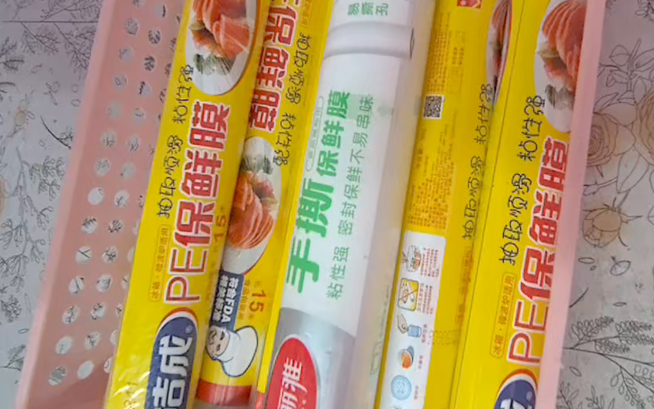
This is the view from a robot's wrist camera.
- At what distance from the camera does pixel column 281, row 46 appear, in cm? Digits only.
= 30.1
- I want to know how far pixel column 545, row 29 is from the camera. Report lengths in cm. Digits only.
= 22.0
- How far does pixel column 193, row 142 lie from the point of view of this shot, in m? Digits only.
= 0.277
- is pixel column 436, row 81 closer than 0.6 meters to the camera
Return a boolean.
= true
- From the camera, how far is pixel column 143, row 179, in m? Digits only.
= 0.340
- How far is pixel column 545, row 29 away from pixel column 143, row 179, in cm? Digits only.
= 24.2
